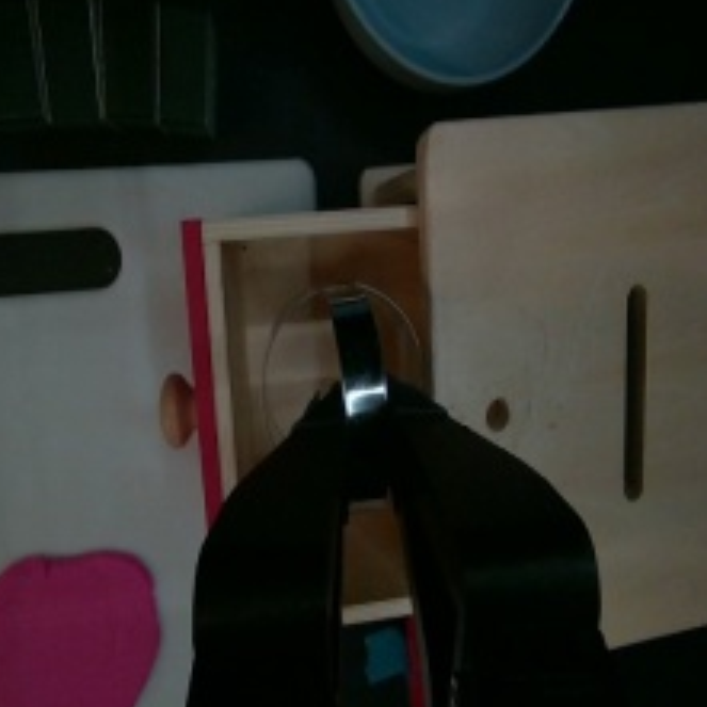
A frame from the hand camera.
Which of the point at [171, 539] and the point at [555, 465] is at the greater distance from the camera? The point at [171, 539]
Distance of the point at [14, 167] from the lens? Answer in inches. About 10.2 inches
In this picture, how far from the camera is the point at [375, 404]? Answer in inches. About 4.6 inches
